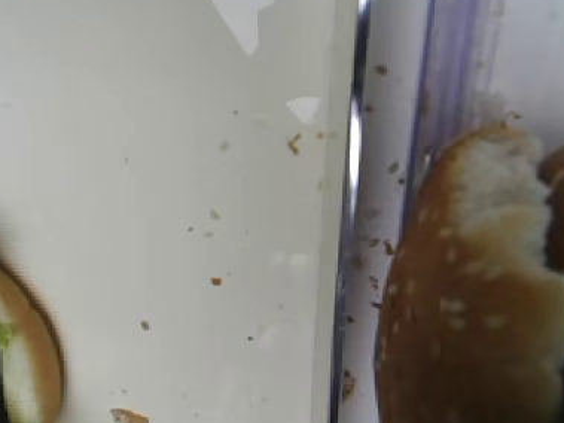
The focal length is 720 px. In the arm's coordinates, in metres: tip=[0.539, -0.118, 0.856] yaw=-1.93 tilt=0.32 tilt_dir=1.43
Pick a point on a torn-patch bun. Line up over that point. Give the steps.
Torn-patch bun: pixel (476, 313)
Going straight down, the gripper lands at: (347, 191)
Offset right in the image ≈ 0.033 m
Offset up in the image ≈ 0.019 m (as if seen from straight overhead; perspective puts the point's pixel below the landing spot)
Image right, in the arm's axes = (cos(yaw), sin(yaw)) = (cos(-1.93), sin(-1.93)) = (-0.352, -0.936)
Image up, in the arm's axes = (-sin(yaw), cos(yaw)) = (0.936, -0.352)
Move = offset right × image right + offset up × image up = 0.033 × (-0.352, -0.936) + 0.019 × (0.936, -0.352) = (0.006, -0.038) m
New position = tip + move = (0.539, -0.118) + (0.006, -0.038) = (0.545, -0.156) m
Length of the move = √(0.006² + (-0.038)²) = 0.038 m
Lined up before the move (within 0.02 m)? 0.038 ≥ 0.02, so no
